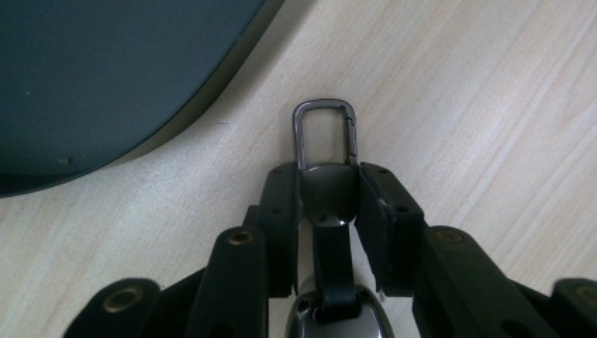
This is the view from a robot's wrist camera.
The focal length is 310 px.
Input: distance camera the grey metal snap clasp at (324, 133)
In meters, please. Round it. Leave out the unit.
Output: 0.11
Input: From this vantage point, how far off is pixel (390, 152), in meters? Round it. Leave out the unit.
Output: 0.11
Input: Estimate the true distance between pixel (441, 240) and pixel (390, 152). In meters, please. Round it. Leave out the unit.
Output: 0.05
